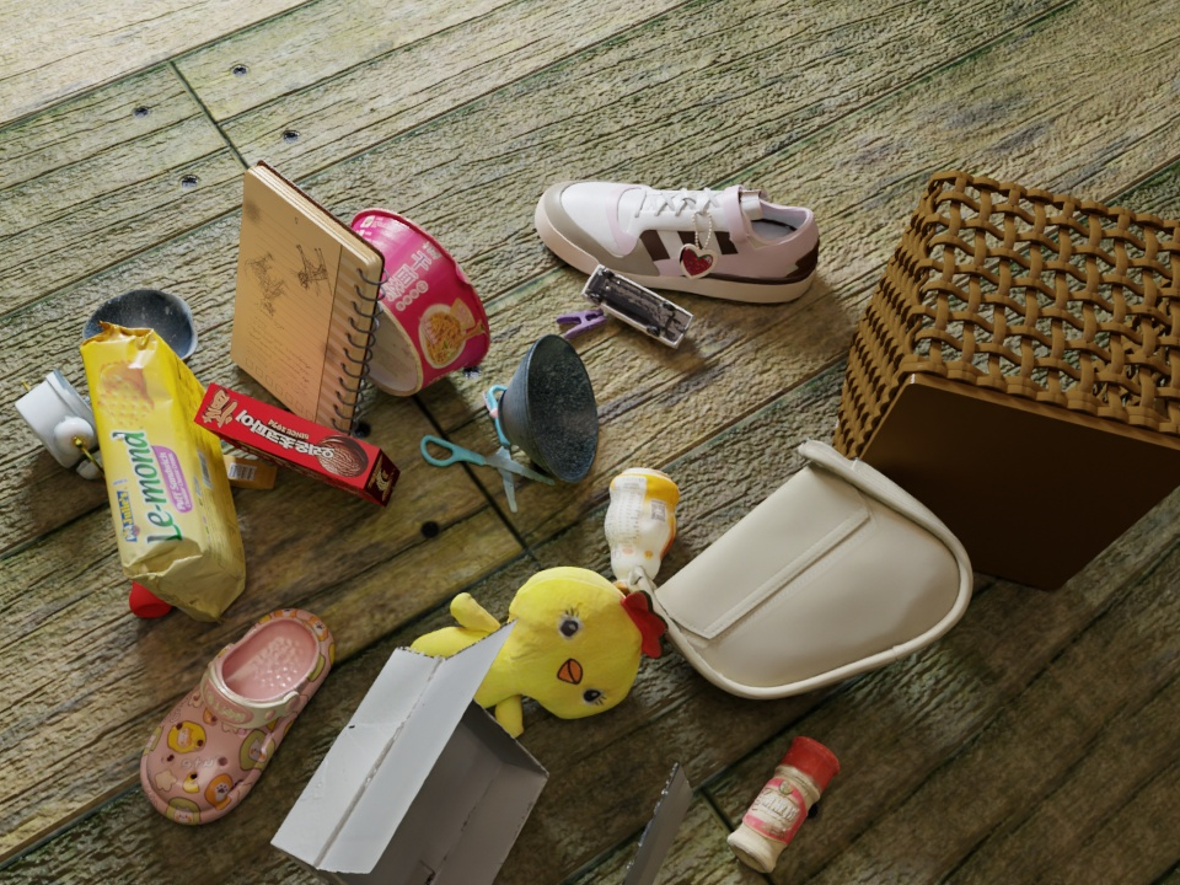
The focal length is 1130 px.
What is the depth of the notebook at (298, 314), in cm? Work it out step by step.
Edges: (259, 162), (350, 432)
Physical size across the view ≈ 25.5 cm
Apparent size = √((350 - 259)² + (432 - 162)²) = 285 px
Depth = focal length × physical size / apparent size = 1130 × 25.5 / 285 = 101.1 cm
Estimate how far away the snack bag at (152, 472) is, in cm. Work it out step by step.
Edges: (139, 328), (198, 620)
Physical size across the view ≈ 25.1 cm
Apparent size = √((198 - 139)² + (620 - 328)²) = 298 px
Depth = focal length × physical size / apparent size = 1130 × 25.1 / 298 = 95.2 cm
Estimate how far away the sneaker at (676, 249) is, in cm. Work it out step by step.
Edges: (534, 213), (819, 254)
Physical size across the view ≈ 29.0 cm
Apparent size = √((819 - 534)² + (254 - 213)²) = 288 px
Depth = focal length × physical size / apparent size = 1130 × 29.0 / 288 = 113.8 cm
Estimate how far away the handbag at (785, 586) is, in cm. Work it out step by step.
Edges: (706, 680), (919, 500)
Physical size across the view ≈ 23.1 cm
Apparent size = √((919 - 706)² + (680 - 500)²) = 279 px
Depth = focal length × physical size / apparent size = 1130 × 23.1 / 279 = 93.6 cm
